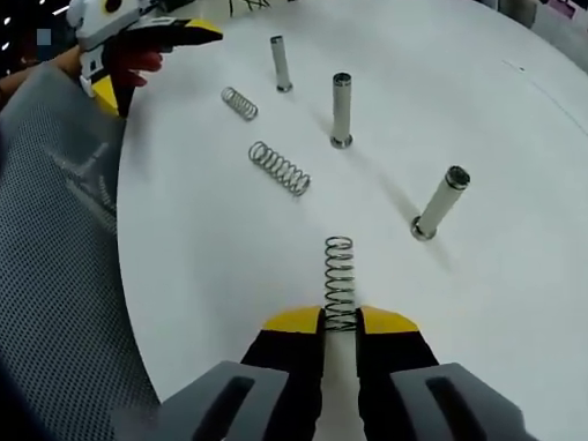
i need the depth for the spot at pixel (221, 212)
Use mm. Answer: 164
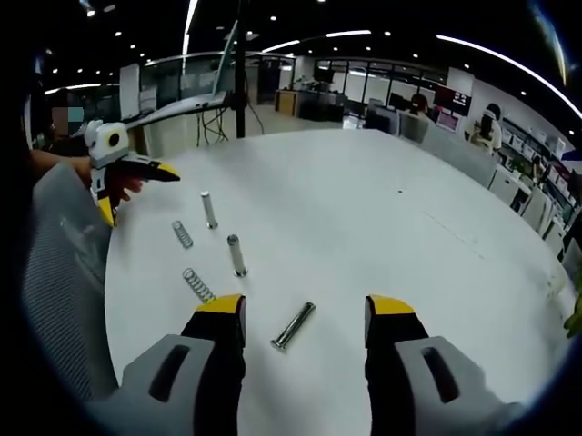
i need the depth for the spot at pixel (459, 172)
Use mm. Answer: 649
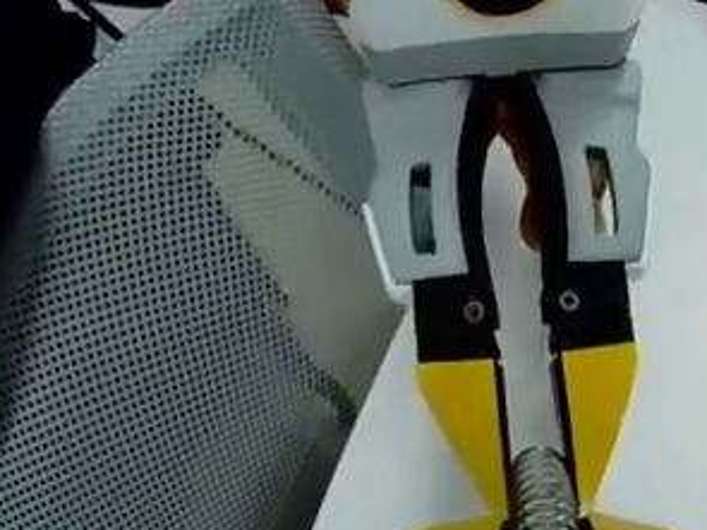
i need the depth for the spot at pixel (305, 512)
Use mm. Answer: 271
